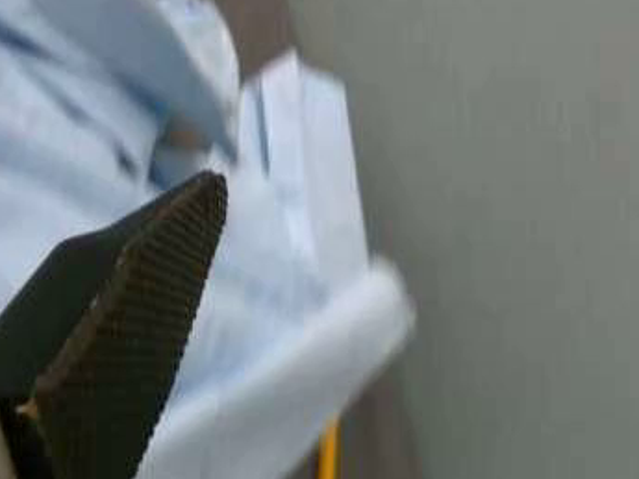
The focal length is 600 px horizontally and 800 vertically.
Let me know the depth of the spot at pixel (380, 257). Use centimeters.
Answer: 53.6 cm
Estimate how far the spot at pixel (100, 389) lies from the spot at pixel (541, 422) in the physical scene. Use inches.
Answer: 17.1 in
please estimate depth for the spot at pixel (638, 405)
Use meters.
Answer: 0.417 m
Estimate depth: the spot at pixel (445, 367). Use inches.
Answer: 19.8 in
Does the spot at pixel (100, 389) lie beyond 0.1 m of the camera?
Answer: no
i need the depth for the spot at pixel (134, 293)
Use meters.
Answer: 0.092 m
